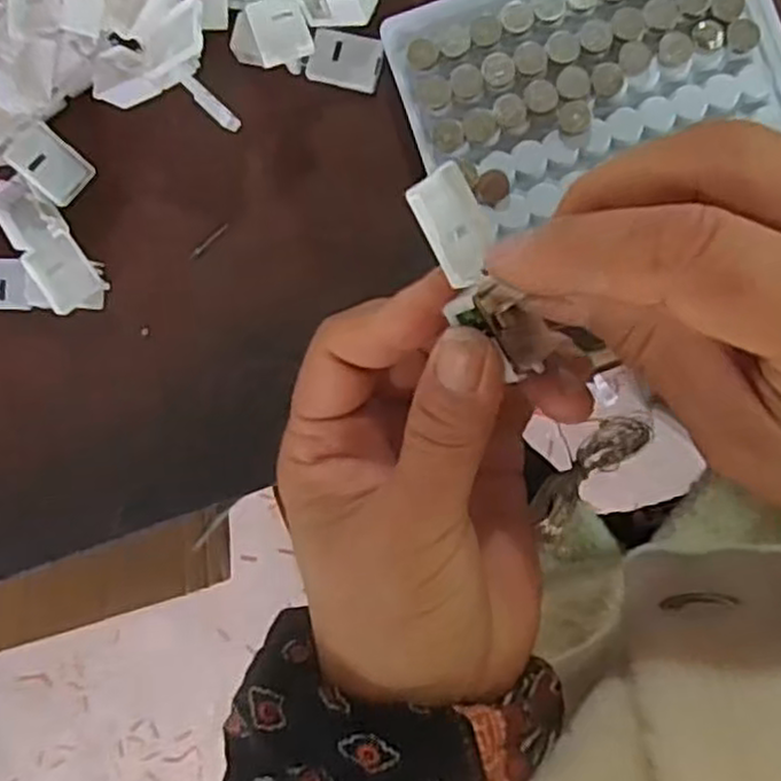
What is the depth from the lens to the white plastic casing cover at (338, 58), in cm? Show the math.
Edges: (307, 57), (380, 75)
Actual size parallel to the image plane ≈ 2.8 cm
Size in pixels = √((380 − 307)² + (75 − 57)²) = 75 px
Focal length ≈ 790 px
Distance from the camera = focal length × actual size / size in pixels = 790 × 2.8 / 75 = 29.5 cm
